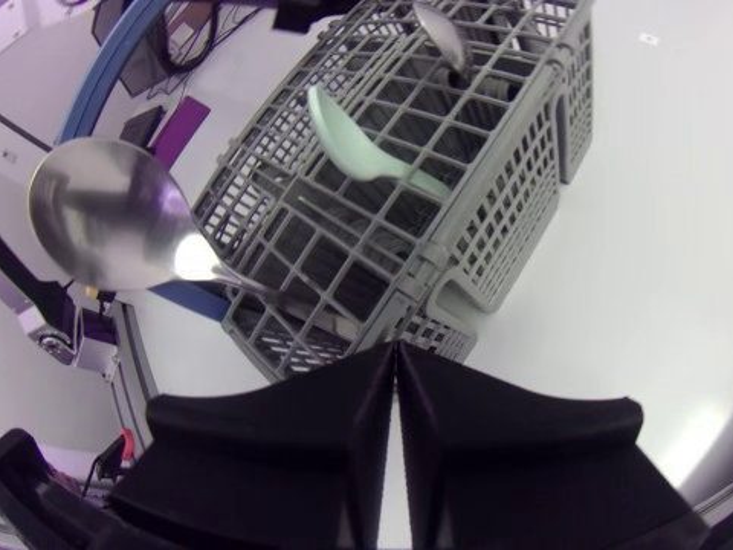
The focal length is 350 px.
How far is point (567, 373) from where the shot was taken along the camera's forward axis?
167 mm

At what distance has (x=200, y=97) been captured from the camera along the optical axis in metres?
0.612

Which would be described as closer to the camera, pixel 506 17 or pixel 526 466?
pixel 526 466

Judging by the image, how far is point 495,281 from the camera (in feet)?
0.566

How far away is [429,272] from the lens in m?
0.102

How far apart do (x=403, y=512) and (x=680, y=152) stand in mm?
311

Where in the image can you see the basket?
(429, 199)

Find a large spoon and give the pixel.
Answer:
(101,214)

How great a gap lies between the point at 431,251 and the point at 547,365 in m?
0.128

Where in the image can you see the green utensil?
[361,153]

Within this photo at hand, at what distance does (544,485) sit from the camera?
3.6cm

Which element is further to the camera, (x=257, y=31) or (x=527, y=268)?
(x=257, y=31)

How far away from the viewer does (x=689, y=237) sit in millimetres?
143

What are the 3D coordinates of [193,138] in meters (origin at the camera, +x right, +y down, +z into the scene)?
(-0.319, -0.240, 0.537)

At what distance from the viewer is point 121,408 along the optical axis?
1.111 feet

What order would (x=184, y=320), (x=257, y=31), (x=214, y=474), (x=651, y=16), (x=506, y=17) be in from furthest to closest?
(x=257, y=31)
(x=184, y=320)
(x=651, y=16)
(x=506, y=17)
(x=214, y=474)

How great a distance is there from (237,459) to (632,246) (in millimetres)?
220

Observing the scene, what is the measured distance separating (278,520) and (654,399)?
0.659ft

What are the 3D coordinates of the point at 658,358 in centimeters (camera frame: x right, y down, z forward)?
(16.2, 5.0, 14.0)

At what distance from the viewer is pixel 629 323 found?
0.509ft
